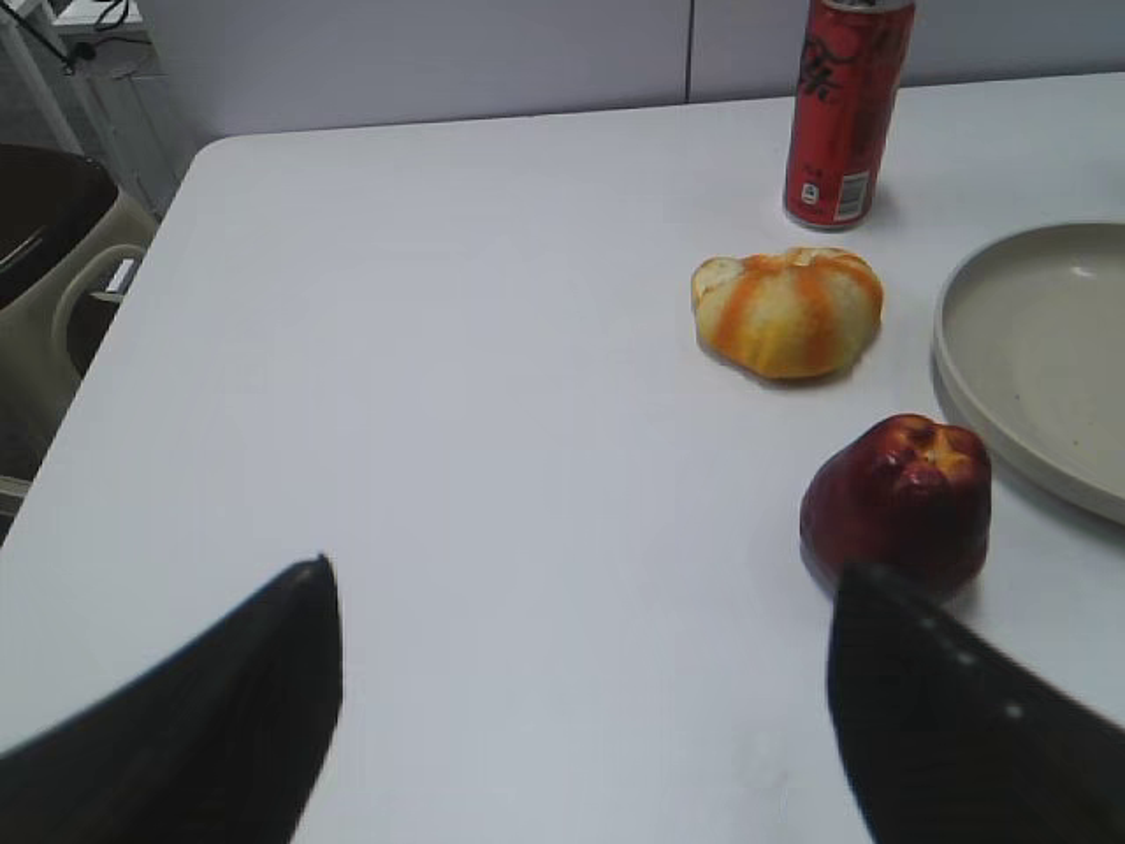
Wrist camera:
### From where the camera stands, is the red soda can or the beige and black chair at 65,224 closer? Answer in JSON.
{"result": "red soda can"}

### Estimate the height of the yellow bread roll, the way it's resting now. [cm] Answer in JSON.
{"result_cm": 4.5}

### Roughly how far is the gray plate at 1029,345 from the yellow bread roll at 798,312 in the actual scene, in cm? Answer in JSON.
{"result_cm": 13.1}

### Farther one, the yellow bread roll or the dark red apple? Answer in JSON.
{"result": "yellow bread roll"}

